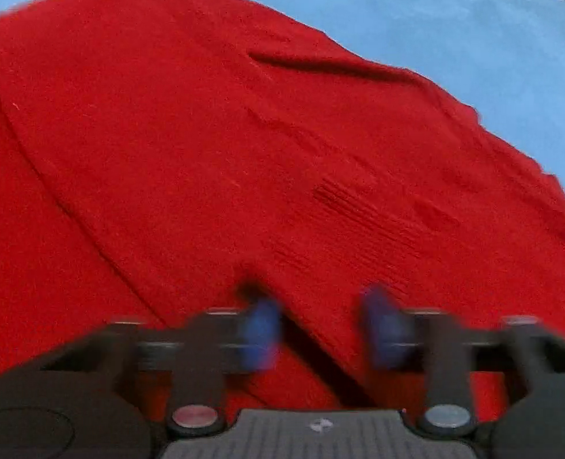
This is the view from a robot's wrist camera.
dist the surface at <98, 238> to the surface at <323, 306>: 8 centimeters
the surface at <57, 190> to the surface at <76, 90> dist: 5 centimeters
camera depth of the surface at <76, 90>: 17 centimeters
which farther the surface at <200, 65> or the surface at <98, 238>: the surface at <200, 65>
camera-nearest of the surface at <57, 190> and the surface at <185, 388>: the surface at <185, 388>
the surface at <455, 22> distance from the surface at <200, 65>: 33 centimeters
